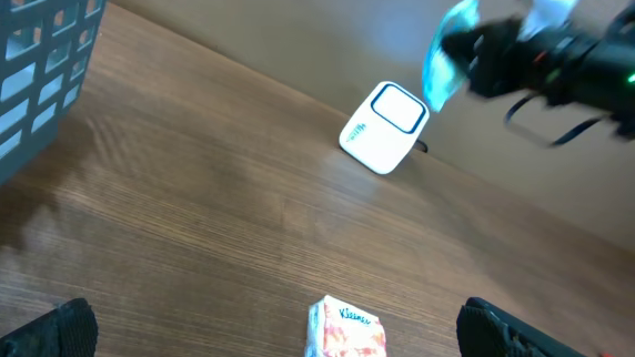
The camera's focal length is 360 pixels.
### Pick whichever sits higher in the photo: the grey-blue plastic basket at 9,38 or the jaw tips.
the grey-blue plastic basket at 9,38

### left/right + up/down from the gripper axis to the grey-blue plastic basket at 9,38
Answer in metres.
0.11 m left, 0.06 m up

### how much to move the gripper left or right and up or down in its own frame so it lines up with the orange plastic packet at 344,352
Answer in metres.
0.04 m right, 0.13 m down

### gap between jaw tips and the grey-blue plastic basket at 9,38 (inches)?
6 in

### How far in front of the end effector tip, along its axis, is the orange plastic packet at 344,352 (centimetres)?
10 cm

